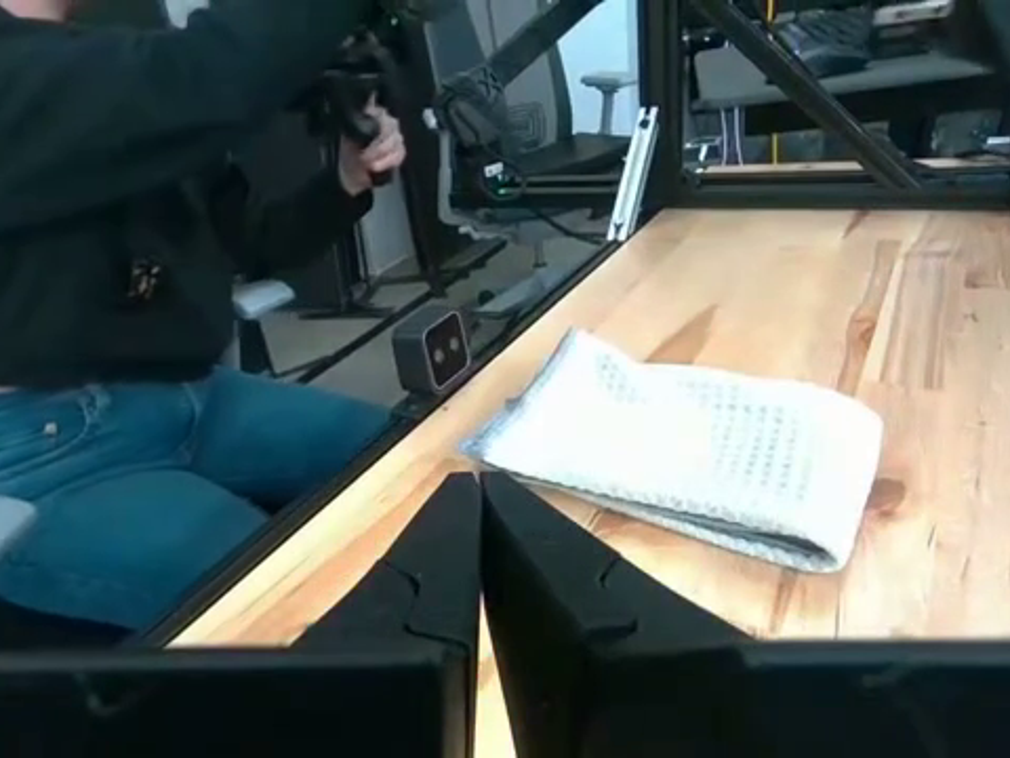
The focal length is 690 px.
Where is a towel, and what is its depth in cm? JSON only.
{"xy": [682, 445], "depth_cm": 33.9}
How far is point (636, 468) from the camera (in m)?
0.329
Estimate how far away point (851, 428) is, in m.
0.317
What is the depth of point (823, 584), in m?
0.271
